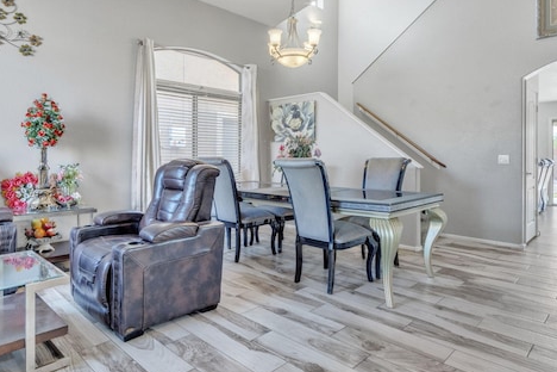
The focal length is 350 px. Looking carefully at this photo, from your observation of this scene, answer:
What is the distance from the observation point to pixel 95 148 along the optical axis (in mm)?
4033

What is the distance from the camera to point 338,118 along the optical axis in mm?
5150

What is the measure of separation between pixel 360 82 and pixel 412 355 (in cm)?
519

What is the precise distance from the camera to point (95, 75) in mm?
3971

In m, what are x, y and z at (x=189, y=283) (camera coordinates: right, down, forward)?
(-0.64, 0.69, 2.49)

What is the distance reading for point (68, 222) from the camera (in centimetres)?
391

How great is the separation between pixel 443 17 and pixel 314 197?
4.14 metres

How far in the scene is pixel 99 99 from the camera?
4033 mm

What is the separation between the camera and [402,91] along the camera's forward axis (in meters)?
5.88

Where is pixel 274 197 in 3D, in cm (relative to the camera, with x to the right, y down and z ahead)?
(-6, 11, 356)

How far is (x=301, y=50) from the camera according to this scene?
3.72 m

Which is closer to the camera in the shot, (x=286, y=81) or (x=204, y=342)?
(x=204, y=342)

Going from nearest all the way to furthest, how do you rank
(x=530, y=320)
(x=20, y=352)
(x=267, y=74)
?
(x=20, y=352), (x=530, y=320), (x=267, y=74)

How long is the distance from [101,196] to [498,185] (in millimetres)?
5208

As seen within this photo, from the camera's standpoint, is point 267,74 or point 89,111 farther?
point 267,74

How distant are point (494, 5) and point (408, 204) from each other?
378 cm

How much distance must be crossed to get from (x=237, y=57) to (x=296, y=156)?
2.41m

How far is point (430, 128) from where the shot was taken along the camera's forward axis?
5.62 meters

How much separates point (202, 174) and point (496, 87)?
4.40m

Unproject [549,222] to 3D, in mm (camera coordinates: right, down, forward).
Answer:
(4878, 630, 6949)

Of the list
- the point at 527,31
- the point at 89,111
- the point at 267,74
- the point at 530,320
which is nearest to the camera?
the point at 530,320

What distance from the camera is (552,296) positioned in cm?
325

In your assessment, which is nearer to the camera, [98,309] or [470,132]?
[98,309]
